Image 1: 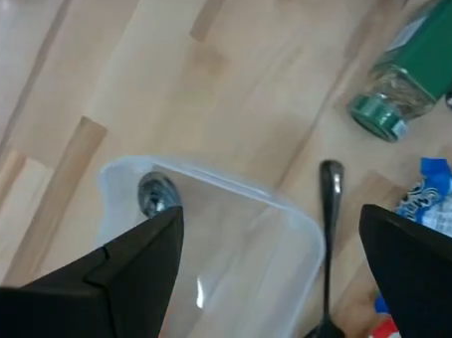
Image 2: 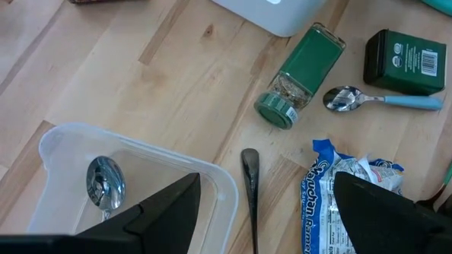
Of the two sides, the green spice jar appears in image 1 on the right.
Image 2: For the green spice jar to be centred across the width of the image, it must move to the left.
